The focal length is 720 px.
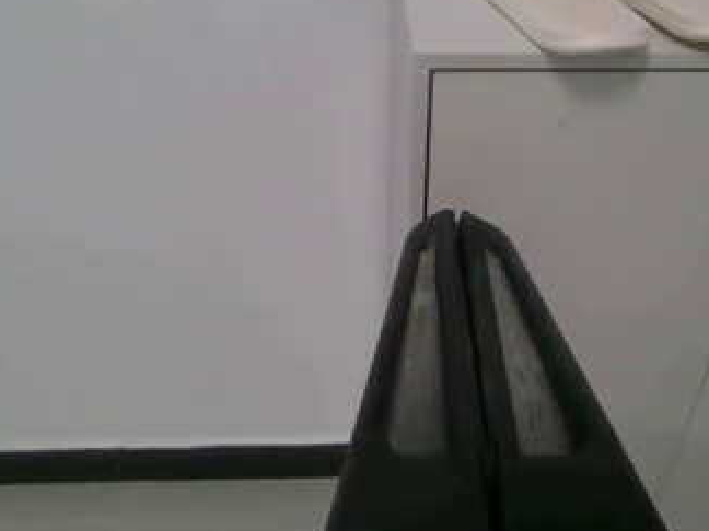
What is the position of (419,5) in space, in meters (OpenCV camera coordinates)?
(0.042, -0.169, 0.462)

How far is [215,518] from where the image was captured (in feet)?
3.136

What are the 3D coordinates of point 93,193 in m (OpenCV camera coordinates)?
(-0.266, -0.074, 0.744)

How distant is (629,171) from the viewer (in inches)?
17.39

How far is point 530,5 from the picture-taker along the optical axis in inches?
16.61

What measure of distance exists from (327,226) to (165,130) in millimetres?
189

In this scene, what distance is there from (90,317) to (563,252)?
0.575 metres

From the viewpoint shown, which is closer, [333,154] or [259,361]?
[333,154]

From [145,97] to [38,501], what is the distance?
1.956 ft

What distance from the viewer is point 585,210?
45.7cm

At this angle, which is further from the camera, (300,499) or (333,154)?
(300,499)

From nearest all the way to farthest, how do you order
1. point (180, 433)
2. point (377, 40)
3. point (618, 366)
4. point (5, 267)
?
point (618, 366) → point (377, 40) → point (5, 267) → point (180, 433)

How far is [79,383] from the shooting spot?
89.6cm

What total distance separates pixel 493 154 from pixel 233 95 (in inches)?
13.38

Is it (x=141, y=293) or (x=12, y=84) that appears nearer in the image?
(x=12, y=84)

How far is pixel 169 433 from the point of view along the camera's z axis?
952 millimetres

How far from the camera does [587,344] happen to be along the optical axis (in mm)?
529

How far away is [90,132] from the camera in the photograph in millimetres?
708

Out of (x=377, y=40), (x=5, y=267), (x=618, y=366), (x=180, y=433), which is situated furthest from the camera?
(x=180, y=433)

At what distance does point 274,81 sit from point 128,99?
0.459ft

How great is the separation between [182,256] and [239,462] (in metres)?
0.332

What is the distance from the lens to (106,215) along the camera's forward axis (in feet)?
2.492

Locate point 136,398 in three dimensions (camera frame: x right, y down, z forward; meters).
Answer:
(-0.273, 0.167, 0.914)
